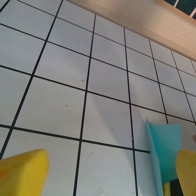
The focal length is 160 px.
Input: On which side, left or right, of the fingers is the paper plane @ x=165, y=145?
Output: right
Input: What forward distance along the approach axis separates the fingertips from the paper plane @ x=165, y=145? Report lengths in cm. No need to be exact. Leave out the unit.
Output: 17
